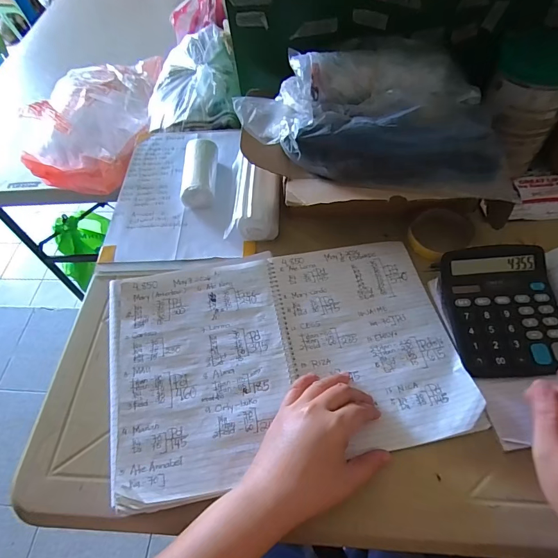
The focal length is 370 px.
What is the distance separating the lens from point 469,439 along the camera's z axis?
1.223 ft

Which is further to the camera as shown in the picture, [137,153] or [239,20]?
[137,153]

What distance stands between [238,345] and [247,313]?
0.137ft

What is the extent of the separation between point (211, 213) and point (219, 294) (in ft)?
0.50

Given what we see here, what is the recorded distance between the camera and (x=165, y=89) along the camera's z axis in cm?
78.4

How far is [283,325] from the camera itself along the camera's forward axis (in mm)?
439

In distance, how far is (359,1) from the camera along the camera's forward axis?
1.633 ft

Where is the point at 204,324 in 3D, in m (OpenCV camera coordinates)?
(-0.087, 0.053, 0.438)

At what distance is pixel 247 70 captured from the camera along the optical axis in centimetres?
56.9

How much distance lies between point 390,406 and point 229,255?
0.28m

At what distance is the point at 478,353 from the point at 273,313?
22.8 cm

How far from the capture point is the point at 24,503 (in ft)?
1.20

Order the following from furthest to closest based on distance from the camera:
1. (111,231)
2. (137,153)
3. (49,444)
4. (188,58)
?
(188,58), (137,153), (111,231), (49,444)

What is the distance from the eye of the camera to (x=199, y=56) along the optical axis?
78.7 centimetres

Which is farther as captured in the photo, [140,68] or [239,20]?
[140,68]

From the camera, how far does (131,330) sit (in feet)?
1.42

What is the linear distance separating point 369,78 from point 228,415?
0.43 meters

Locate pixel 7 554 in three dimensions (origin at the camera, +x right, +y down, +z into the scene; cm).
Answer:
(-65.2, 66.1, 89.7)

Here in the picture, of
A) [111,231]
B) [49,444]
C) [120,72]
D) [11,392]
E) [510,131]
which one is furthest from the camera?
[11,392]

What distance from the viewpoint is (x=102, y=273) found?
1.678 feet

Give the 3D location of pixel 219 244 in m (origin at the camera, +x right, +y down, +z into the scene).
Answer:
(-0.084, -0.049, 0.523)

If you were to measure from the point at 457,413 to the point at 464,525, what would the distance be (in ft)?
0.32

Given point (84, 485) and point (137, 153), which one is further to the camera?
point (137, 153)
